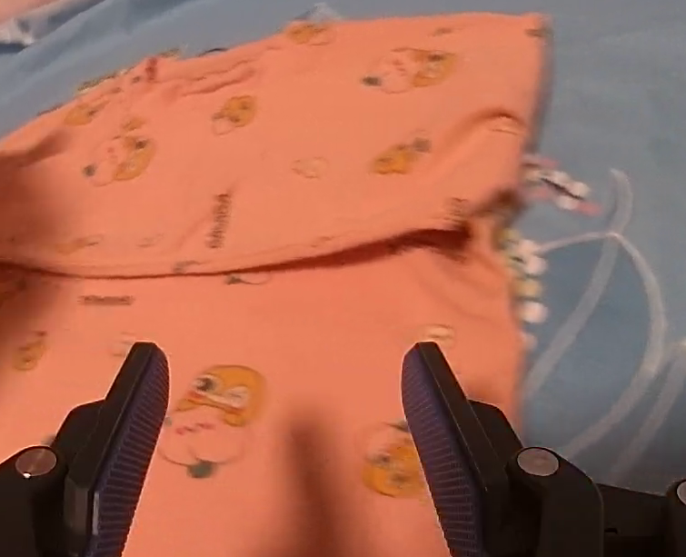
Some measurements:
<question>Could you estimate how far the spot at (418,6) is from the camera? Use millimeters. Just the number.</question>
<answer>309</answer>
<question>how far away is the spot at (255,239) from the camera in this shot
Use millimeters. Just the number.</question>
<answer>232</answer>
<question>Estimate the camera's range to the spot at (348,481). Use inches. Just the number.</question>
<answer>6.6</answer>
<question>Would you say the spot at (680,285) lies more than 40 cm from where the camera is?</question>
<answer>Nope.</answer>
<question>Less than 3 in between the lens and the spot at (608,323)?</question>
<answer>Nope.</answer>
